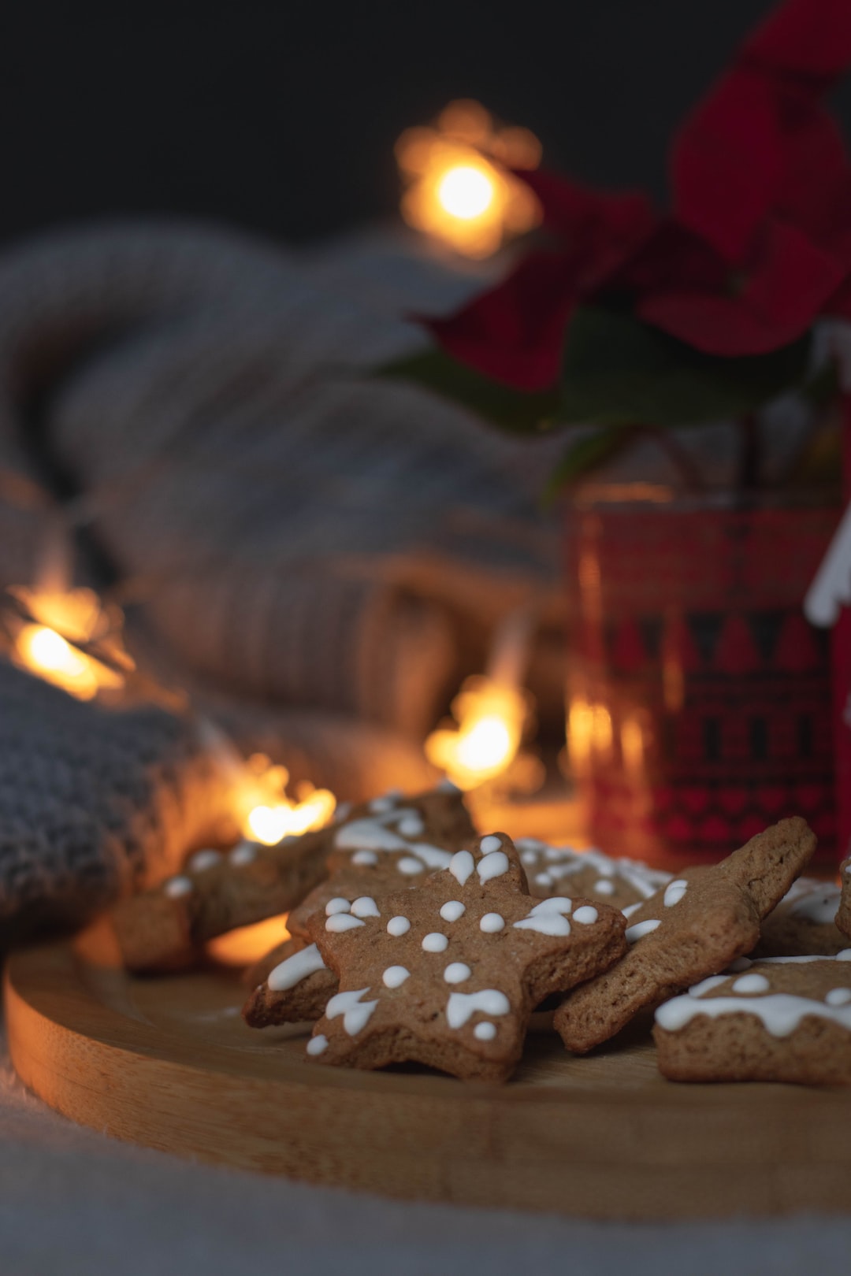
Edge to edge, how wide is the red patterned glass candle holder? No need to be exact.
9 centimetres
How long is the star-shaped gingerbread cookie at (455, 966), measured along its longest visible side? No need to be exact.
6 centimetres
Tell me how far into the scene the red patterned glass candle holder sits, measured from the camera. No need to be exact.
48 centimetres
Which sits in front relative to the camera, the gingerbread cookie at (241, 886) or the star-shaped gingerbread cookie at (455, 966)?
the star-shaped gingerbread cookie
